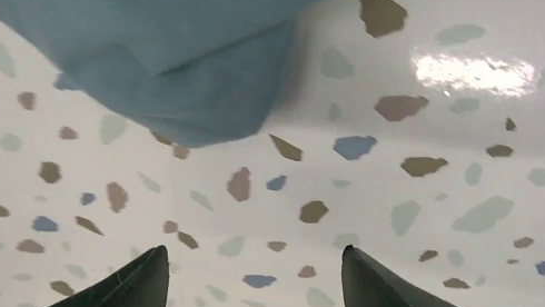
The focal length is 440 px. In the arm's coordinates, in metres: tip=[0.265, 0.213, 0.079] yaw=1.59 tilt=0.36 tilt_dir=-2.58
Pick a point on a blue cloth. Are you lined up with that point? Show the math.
Blue cloth: at (168, 25)
Spot straight below the gripper: (284, 161)
Gap right in the image ~ -0.034 m
Gap up in the image ~ 0.069 m
Image right, in the arm's axes = (cos(yaw), sin(yaw)) = (cos(1.59), sin(1.59)) = (-0.019, 1.000)
Image up, in the arm's axes = (-sin(yaw), cos(yaw)) = (-1.000, -0.019)
Move = gap right * image right + gap up * image up = -0.034 * (-0.019, 1.000) + 0.069 * (-1.000, -0.019) = (-0.068, -0.035) m
Target = tip + move = (0.265, 0.213) + (-0.068, -0.035) = (0.197, 0.178) m
Length of the move = sqrt((-0.068)**2 + (-0.035)**2) = 0.076 m
Lined up (within 0.02 m)? 0.076 >= 0.02, so no
